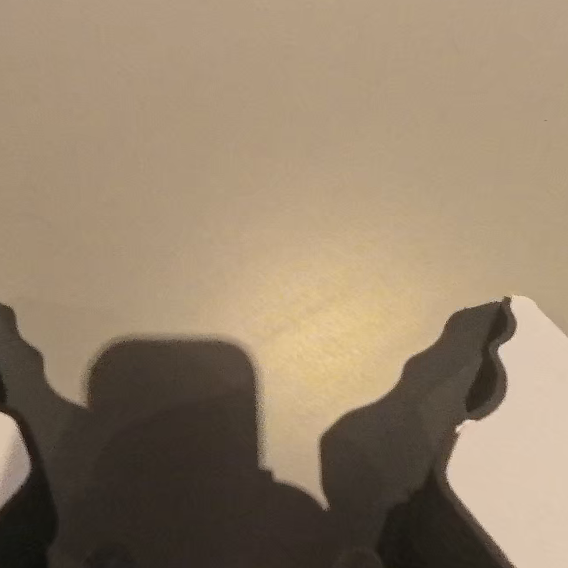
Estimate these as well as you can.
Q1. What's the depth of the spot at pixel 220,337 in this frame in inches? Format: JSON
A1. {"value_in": 5.2}

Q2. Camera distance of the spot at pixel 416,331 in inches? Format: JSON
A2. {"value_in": 5.4}

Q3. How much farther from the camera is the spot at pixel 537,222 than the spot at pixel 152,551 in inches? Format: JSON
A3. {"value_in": 1.0}

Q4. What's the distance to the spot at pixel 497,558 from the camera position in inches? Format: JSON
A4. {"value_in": 2.4}

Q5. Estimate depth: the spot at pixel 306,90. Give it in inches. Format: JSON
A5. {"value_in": 5.8}

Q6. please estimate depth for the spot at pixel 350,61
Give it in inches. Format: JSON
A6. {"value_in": 5.9}

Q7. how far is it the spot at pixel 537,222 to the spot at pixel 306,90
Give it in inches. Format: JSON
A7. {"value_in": 3.1}

